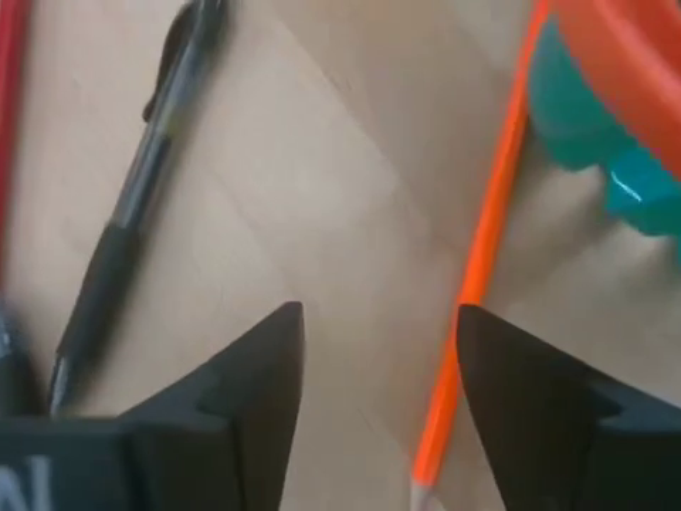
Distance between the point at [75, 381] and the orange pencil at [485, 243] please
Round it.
12 centimeters

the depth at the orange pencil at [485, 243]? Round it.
14 centimeters

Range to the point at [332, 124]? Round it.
14 centimeters

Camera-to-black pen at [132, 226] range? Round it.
13 centimeters

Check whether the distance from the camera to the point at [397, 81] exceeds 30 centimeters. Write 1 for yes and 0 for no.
0

